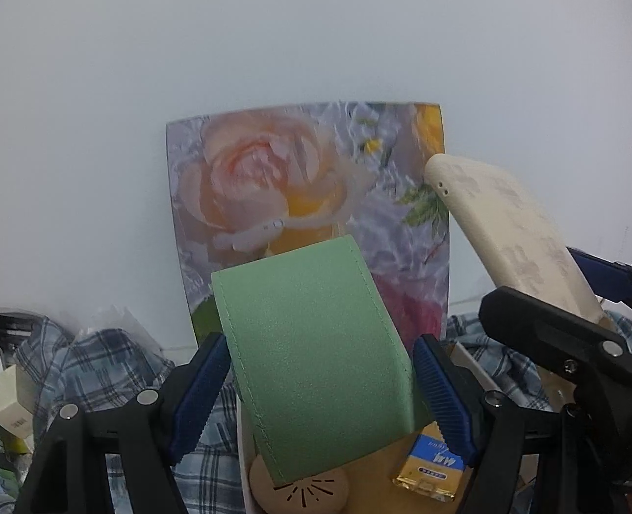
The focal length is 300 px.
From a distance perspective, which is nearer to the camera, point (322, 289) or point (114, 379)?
point (322, 289)

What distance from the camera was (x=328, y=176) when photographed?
0.289m

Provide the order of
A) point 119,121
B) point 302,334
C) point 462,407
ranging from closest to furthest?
point 462,407, point 302,334, point 119,121

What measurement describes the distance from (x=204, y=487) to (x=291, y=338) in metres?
0.215

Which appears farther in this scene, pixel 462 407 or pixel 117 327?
pixel 117 327

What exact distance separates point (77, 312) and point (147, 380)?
6.72 inches

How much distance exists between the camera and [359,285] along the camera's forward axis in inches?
4.91

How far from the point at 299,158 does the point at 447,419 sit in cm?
26.0

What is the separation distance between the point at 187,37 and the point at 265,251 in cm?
25.0

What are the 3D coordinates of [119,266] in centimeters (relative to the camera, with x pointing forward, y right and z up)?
(31.7, -24.4, -1.1)

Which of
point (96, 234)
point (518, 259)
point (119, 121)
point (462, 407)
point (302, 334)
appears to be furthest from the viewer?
point (96, 234)

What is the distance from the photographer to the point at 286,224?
29.4 centimetres

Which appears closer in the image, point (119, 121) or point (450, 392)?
point (450, 392)

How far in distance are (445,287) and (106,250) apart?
0.411 metres

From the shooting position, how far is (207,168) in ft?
0.903

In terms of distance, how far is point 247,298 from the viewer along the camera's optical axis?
0.118 m

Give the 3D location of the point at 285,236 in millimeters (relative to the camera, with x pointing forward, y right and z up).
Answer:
(296, -30, 21)

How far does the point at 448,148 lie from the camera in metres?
0.334

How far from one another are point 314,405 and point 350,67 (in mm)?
317

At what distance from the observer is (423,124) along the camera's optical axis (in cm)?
28.7

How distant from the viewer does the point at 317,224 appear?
0.297 metres

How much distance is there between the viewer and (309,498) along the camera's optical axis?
0.173 metres

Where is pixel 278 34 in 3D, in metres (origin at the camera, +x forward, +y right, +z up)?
(0.251, -0.040, 0.234)
